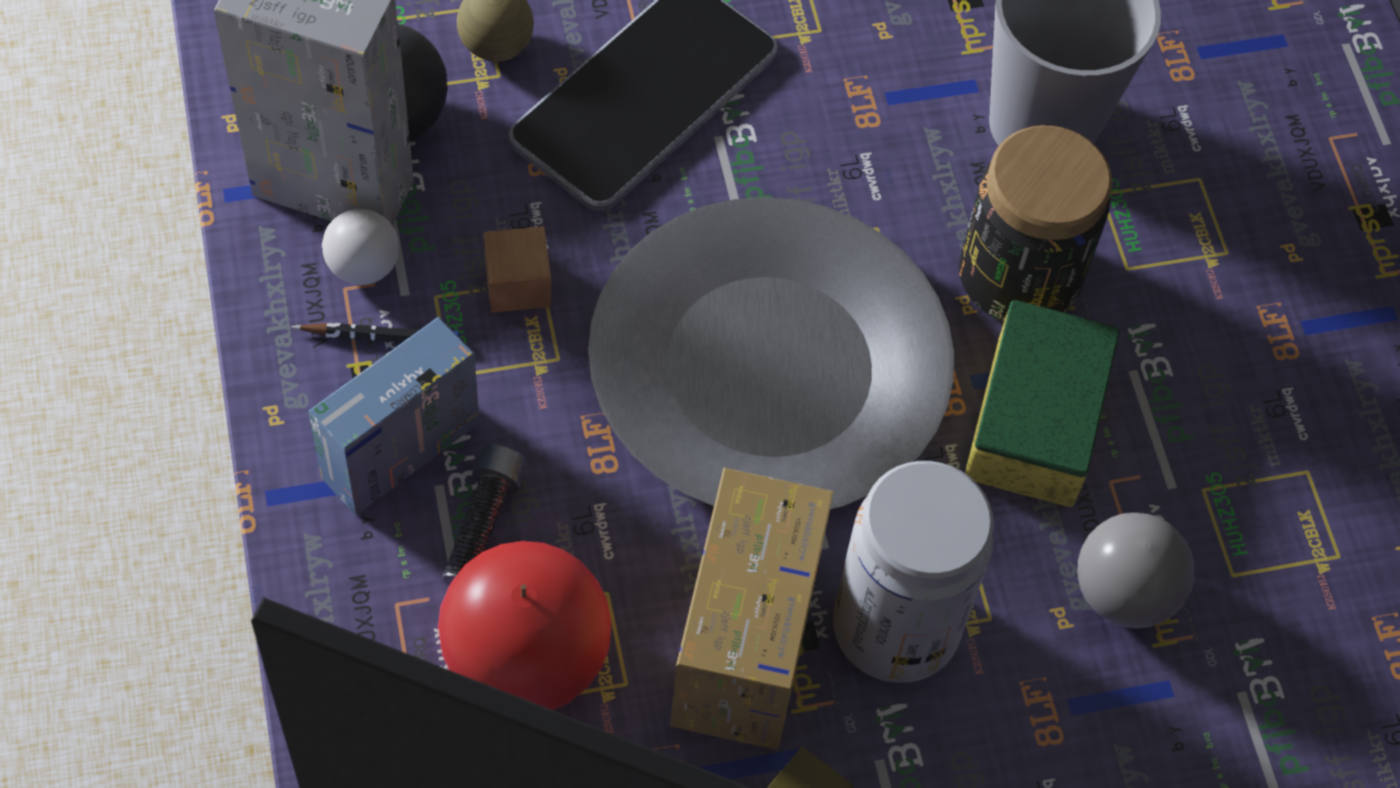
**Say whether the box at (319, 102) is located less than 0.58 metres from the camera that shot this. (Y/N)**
N.

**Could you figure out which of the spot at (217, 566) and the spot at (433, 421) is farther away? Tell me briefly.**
Probably the spot at (217, 566).

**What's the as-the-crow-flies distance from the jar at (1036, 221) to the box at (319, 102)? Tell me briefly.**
Straight line: 0.36 metres.

